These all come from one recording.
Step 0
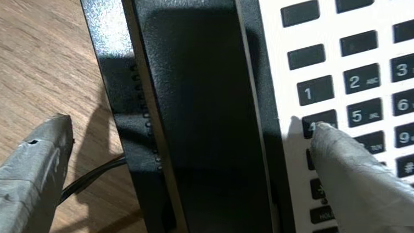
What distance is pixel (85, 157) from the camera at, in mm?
188
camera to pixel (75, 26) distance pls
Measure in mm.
181
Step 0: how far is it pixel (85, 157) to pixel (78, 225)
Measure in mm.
39
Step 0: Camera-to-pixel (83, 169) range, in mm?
188
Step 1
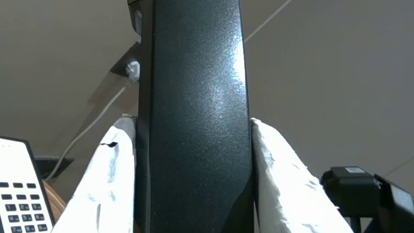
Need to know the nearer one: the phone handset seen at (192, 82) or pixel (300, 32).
phone handset seen at (192, 82)
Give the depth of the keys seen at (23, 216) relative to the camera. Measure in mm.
424
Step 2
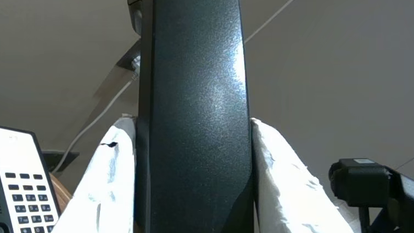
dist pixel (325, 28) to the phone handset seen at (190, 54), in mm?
890
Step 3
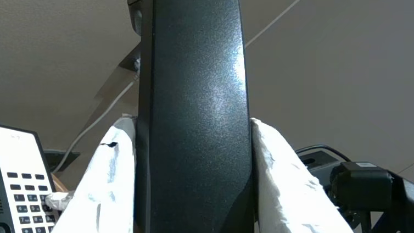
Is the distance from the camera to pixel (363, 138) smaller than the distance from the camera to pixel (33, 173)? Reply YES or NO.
NO
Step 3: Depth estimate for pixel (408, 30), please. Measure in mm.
854
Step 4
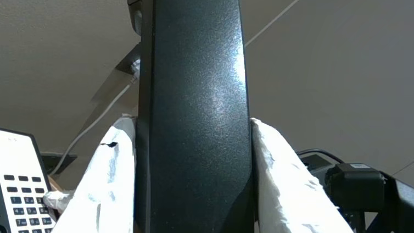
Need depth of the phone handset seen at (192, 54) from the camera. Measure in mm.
112
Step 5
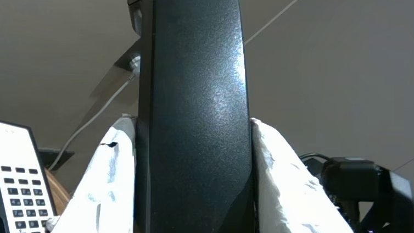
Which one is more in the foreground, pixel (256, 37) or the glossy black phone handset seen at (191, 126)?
glossy black phone handset seen at (191, 126)
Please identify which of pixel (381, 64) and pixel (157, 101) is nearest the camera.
pixel (157, 101)
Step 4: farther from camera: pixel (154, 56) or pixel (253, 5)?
pixel (253, 5)
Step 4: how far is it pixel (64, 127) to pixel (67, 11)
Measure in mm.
330
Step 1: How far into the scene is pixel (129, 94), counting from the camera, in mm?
874
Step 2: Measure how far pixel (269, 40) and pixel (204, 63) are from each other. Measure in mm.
913
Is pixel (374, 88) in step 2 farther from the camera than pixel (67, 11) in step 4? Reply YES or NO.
YES
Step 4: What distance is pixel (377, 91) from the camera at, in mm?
848
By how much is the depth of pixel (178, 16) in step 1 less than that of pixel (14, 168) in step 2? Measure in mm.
329
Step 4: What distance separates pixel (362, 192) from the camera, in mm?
296
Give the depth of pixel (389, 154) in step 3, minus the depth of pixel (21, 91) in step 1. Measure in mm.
202
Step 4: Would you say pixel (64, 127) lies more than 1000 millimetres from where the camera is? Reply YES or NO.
NO
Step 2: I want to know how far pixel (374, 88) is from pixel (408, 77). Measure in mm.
66
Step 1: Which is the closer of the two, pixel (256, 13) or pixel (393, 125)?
pixel (393, 125)
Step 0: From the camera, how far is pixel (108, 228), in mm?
192
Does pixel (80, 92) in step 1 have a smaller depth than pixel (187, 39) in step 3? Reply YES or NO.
NO
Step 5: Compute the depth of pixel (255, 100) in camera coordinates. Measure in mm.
981
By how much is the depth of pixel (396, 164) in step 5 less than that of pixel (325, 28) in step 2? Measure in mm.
131
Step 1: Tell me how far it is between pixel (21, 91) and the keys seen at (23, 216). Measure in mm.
268
